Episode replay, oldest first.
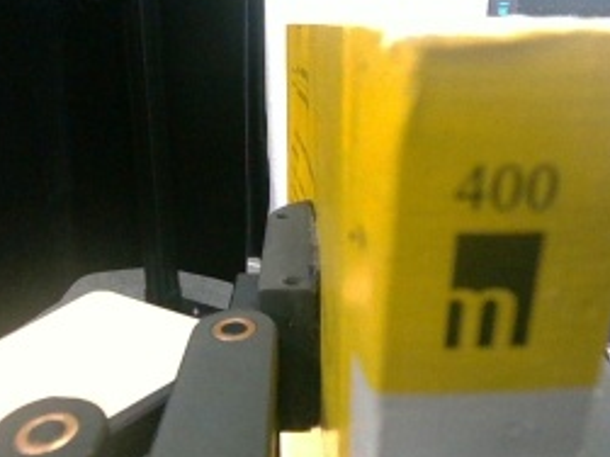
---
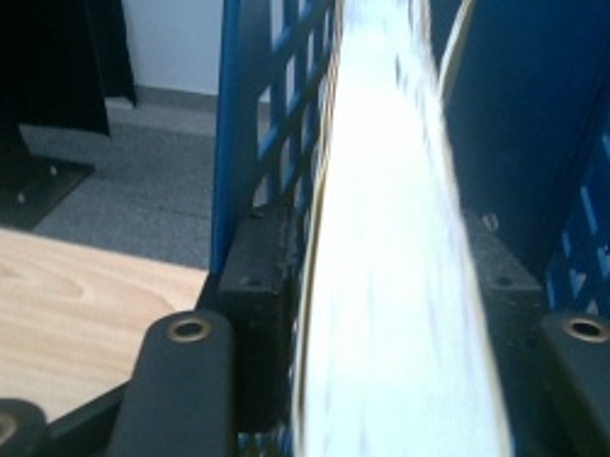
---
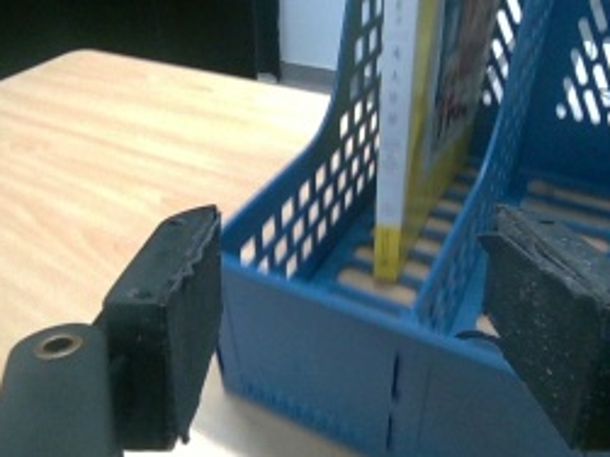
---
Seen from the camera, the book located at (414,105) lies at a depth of 0.8 feet.
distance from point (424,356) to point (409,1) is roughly 0.5 feet
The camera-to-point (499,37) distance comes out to 1.1 feet.
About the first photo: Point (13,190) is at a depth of 4.6 feet.
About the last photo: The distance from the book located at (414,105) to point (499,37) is 0.5 feet.
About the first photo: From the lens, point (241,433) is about 0.2 feet away.
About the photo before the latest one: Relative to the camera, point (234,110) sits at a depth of 0.3 feet.
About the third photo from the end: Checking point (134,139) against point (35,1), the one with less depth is point (35,1).
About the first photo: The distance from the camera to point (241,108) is 5.0 feet.
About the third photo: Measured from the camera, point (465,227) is 0.8 feet away.
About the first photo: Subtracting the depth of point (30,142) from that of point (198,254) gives 1.1 feet.
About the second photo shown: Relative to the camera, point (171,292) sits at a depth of 1.2 feet.
